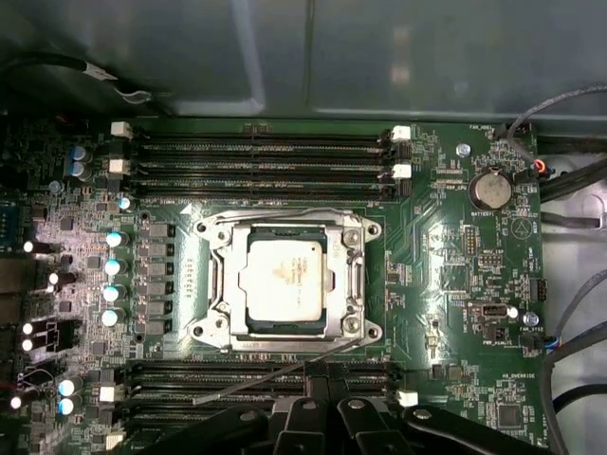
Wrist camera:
Range to the cpu cover at (x=356, y=274)?
(1) 14.8 in
(2) 7.9 in
Answer: 2
the depth at the surface at (x=573, y=328)?
(1) 12.5 in
(2) 4.1 in
(3) 6.0 in
(4) 8.6 in
Answer: 4
Could you check if the coin battery at (x=491, y=188) is closer to the camera than 4 in?
(1) No
(2) Yes
Answer: 1
How far back from the lens is the surface at (x=451, y=118)?
(1) 19.5 in
(2) 12.8 in
(3) 29.9 in
(4) 8.3 in
Answer: 4
How far away from the viewer does the surface at (x=149, y=384) sit?
(1) 7.7 in
(2) 70.7 in
(3) 33.8 in
(4) 16.1 in
Answer: 1
Which is farther out, the surface at (x=557, y=261) or the surface at (x=432, y=99)?
(1) the surface at (x=557, y=261)
(2) the surface at (x=432, y=99)
Answer: 1
